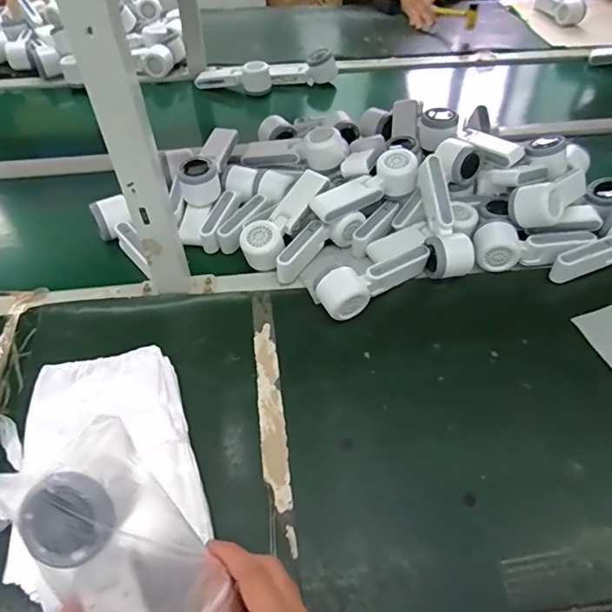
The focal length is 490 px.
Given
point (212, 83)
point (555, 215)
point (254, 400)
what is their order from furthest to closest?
point (212, 83)
point (555, 215)
point (254, 400)

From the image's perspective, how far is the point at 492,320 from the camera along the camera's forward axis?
0.65 meters

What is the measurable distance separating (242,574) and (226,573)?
0.033 ft

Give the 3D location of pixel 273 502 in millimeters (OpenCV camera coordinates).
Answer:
(-32, 195, 483)

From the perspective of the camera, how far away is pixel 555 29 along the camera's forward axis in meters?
1.33

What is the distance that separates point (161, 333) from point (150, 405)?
5.05 inches

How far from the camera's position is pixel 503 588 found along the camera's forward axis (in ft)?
1.42

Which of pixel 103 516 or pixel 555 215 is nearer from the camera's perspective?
pixel 103 516

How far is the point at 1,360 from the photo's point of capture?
1.919ft

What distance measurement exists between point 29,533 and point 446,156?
66.1 centimetres

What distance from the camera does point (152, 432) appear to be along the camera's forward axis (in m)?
0.48

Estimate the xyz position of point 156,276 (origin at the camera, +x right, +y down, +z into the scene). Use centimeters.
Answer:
(-20.4, -4.0, 66.0)

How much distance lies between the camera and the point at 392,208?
721 millimetres

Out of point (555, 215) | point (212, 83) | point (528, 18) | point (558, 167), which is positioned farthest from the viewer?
point (528, 18)

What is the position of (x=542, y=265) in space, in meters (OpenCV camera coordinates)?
(0.329, -0.056, 0.678)

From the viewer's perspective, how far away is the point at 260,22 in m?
1.43

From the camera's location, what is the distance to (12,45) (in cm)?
108.8

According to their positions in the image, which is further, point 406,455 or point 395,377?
point 395,377

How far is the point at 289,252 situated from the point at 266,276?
0.05m

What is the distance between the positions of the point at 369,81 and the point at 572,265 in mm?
1288

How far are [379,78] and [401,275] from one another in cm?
132.5

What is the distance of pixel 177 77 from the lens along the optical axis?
1.10 metres
